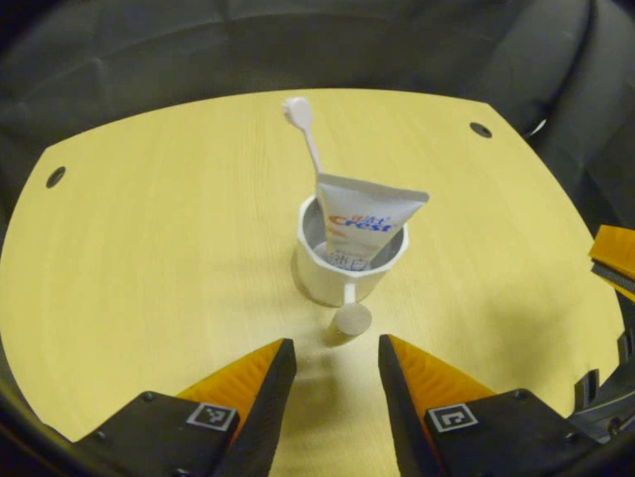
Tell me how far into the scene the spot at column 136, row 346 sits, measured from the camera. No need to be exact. 9 in
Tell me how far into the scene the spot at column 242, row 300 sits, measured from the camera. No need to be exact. 10 in
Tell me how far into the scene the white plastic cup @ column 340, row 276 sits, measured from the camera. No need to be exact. 7 in
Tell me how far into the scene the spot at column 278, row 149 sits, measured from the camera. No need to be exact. 15 in
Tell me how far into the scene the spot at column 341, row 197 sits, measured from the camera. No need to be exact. 5 in
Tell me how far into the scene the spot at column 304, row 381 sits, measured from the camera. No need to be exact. 9 in
